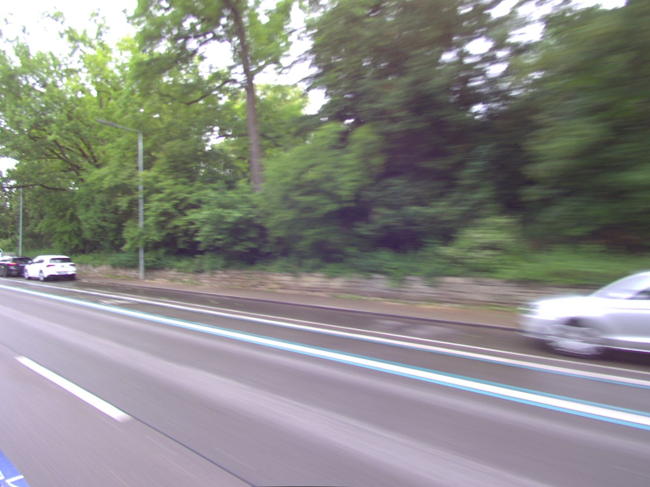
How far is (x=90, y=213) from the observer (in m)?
25.8

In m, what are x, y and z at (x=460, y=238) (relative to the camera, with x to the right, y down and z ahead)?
(4.07, -0.16, 12.45)

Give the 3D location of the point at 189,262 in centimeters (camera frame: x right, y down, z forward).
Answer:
(-693, 95, 2038)

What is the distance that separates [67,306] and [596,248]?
47.3ft

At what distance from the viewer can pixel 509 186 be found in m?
16.3

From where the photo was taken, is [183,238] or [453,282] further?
[183,238]

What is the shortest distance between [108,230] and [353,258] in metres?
18.4

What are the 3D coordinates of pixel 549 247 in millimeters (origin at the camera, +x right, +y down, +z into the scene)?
(6695, 110, 12494)

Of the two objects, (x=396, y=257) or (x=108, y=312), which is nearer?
(x=108, y=312)

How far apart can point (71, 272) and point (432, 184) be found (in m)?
20.9

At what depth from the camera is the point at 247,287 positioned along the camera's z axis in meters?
17.1

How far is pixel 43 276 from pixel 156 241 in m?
7.72

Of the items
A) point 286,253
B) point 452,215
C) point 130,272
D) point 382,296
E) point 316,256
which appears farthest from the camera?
point 130,272

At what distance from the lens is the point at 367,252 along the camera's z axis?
14220 mm

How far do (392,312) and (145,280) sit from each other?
655 inches

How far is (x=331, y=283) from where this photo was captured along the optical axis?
14.4 meters

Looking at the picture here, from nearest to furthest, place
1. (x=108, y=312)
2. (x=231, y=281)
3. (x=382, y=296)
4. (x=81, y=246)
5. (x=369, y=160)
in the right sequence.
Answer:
(x=108, y=312), (x=382, y=296), (x=369, y=160), (x=231, y=281), (x=81, y=246)

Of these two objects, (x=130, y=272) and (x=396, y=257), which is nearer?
(x=396, y=257)

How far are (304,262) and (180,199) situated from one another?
7.53 metres

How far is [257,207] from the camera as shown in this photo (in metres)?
16.1

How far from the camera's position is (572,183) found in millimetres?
12366

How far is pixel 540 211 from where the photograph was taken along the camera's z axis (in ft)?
47.0

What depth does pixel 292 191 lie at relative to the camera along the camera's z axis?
14249 mm
